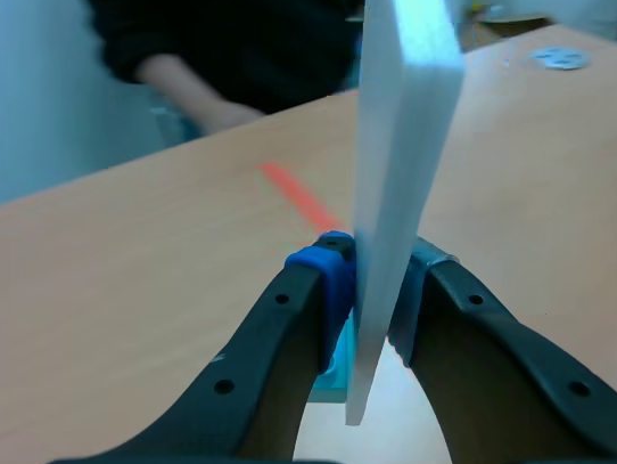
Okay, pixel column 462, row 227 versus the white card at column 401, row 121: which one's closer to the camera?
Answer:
the white card at column 401, row 121
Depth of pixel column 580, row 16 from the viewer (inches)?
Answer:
Looks like 69.4 in.
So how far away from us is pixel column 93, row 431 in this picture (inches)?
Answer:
Estimated at 11.3 in.
